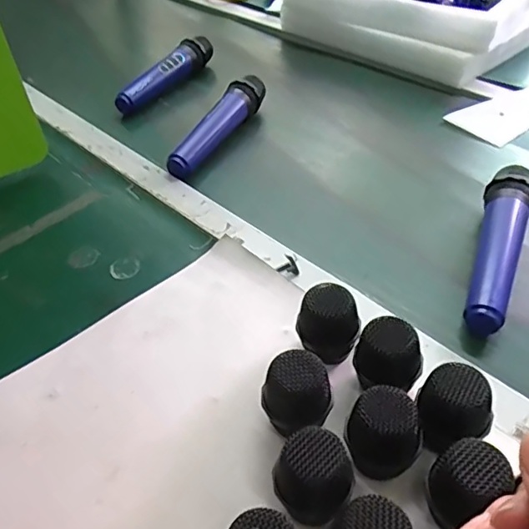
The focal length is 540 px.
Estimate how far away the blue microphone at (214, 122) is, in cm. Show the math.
Opposite edges: (259, 78), (175, 177)
Real size parallel to the image plane ≈ 16.1 cm
Apparent size = √((259 - 175)² + (177 - 78)²) = 130 px
Depth = focal length × real size / apparent size = 540 × 16.1 / 130 = 66.9 cm
